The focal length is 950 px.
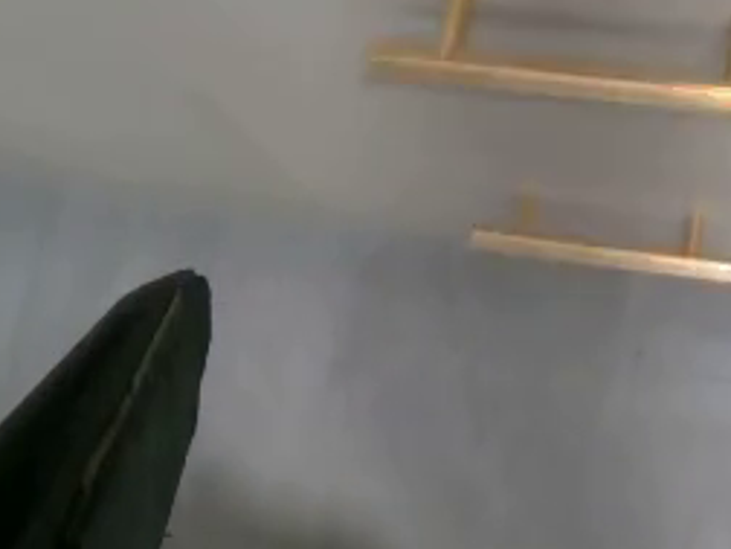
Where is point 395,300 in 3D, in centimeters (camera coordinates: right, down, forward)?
(2.6, 2.2, 75.7)

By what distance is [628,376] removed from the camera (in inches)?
27.03

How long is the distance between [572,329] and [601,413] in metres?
0.068

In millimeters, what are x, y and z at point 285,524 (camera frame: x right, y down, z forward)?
(-60, 194, 742)

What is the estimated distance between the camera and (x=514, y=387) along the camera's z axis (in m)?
0.712

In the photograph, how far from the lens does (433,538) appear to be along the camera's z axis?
704 millimetres

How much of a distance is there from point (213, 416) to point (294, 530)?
0.383 feet

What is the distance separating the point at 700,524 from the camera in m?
0.646

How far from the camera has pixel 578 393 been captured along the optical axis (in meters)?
0.695

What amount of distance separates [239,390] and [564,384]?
0.261 meters

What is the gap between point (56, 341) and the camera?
0.841 meters

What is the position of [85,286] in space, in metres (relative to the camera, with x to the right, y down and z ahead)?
(-0.230, 0.012, 0.839)

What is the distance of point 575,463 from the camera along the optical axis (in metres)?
0.684

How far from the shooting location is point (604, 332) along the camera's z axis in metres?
0.698

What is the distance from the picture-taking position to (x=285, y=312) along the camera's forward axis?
2.567ft
